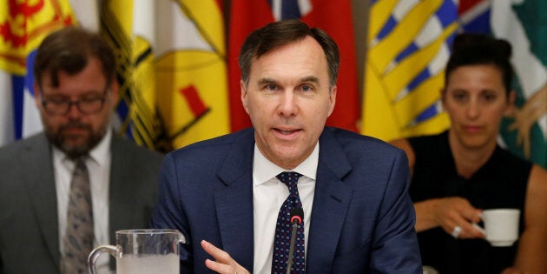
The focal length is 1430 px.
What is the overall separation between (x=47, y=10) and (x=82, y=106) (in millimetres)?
495

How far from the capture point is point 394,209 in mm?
4490

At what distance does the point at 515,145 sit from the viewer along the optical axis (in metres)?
6.86

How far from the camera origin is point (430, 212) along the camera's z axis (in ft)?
22.5

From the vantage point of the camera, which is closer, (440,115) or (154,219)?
(154,219)

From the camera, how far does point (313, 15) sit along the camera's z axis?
23.5 feet

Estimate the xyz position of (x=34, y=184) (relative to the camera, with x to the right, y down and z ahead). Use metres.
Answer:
(-1.09, 0.22, 6.52)

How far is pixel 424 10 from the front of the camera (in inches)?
275

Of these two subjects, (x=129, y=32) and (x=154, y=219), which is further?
(x=129, y=32)

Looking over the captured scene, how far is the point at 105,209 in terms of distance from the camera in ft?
21.6

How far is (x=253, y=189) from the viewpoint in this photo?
4.64 metres

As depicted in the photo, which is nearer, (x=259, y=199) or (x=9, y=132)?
(x=259, y=199)

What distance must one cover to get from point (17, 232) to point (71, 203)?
28cm

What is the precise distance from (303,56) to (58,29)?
8.08ft

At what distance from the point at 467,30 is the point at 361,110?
679 millimetres

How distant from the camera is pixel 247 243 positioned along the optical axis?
4439mm

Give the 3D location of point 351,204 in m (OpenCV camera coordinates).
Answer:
(0.24, 0.21, 4.47)

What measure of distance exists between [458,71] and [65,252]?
204cm

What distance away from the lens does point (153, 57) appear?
6.96 metres

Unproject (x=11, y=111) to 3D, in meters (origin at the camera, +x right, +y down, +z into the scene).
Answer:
(-1.25, -0.12, 6.81)

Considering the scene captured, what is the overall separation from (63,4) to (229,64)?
2.99 ft
